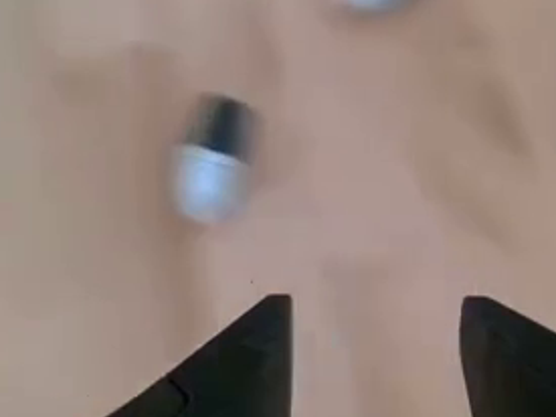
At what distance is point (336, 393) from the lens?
0.741ft

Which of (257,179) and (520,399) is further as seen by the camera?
(257,179)

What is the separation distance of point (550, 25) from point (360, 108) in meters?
0.099

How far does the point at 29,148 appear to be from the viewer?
26.7 cm

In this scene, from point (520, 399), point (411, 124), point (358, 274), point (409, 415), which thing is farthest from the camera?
point (411, 124)

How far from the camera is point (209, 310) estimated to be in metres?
0.239

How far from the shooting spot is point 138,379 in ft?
0.753

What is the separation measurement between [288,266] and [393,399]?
0.061 meters

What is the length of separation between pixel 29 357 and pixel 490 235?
0.572ft

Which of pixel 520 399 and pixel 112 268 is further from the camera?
pixel 112 268

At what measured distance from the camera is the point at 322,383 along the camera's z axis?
0.228m

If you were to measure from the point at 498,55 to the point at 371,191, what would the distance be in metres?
0.089

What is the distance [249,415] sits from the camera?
0.237 ft

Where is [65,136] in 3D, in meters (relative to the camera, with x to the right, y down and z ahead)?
(-0.085, -0.029, 0.269)

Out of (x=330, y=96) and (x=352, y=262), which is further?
(x=330, y=96)

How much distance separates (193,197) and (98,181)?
1.70 inches

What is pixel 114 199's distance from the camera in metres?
0.258

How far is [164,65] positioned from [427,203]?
0.125m

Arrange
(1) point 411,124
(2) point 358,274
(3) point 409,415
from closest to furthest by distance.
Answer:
(3) point 409,415 < (2) point 358,274 < (1) point 411,124

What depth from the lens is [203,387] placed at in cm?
7.3

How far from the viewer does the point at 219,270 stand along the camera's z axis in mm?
245

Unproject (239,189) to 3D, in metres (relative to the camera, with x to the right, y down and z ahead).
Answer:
(-0.015, -0.007, 0.258)

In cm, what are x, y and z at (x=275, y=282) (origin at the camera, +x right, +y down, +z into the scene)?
(0.0, 2.7, 24.3)
